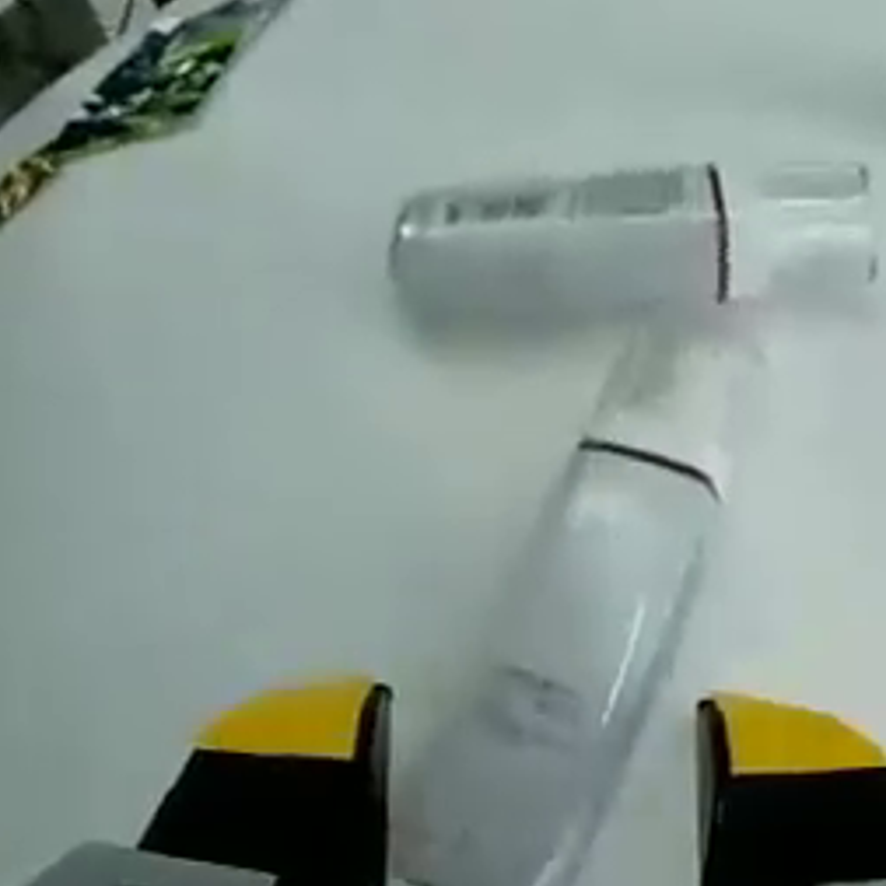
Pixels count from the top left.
To reach the bottle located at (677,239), the white tube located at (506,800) would have to move horizontally in the image, toward the right.
versus the white tube, the bottle in camera depth: farther
In this shot, the vertical image direction of the bottle with respect to the white tube is up.
